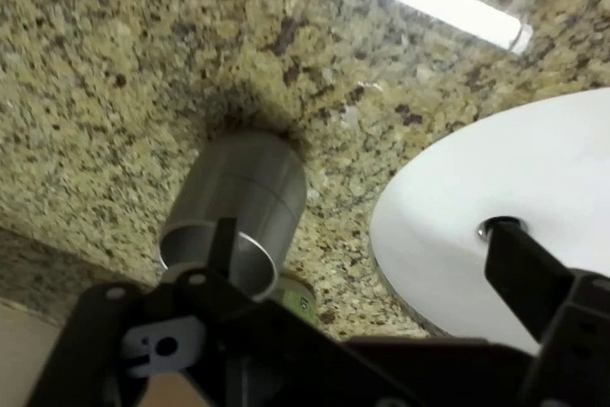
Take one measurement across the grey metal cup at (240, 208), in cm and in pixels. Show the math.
True size ≈ 7.9 cm
Edge pixels: (182, 187), (295, 229)
Size in the image = √((295 - 182)² + (229 - 187)²) = 121 px
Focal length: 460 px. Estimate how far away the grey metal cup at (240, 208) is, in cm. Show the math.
Depth = focal length × true size / size in the image = 460 × 7.9 / 121 = 30.0 cm
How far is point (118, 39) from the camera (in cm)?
33.6
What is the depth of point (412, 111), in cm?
31.5
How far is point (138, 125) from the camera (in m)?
0.387
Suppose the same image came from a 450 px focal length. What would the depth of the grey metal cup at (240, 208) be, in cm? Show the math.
Depth = focal length × true size / size in the image = 450 × 7.9 / 121 = 29.4 cm
